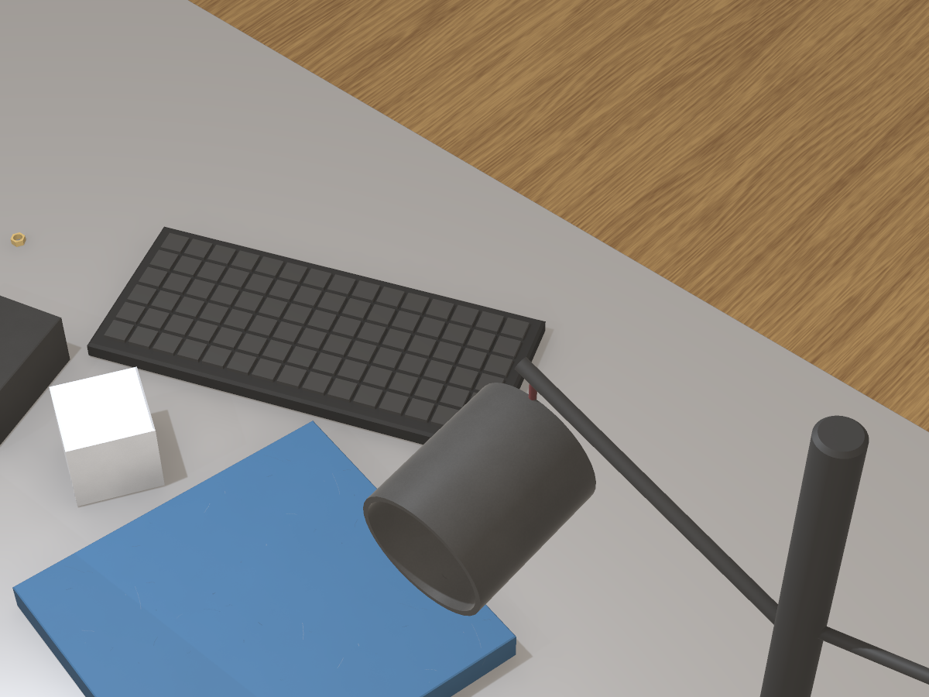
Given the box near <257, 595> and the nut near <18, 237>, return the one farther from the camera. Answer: the nut
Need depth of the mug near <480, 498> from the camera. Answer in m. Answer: 0.90 meters
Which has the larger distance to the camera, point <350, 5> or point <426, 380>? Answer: point <350, 5>
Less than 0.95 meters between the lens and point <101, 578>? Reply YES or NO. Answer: NO
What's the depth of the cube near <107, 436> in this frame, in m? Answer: 1.32 meters
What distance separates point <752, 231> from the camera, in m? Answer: 2.83 meters
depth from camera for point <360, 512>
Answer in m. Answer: 1.32 meters
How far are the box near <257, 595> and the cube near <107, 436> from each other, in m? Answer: 0.15 meters
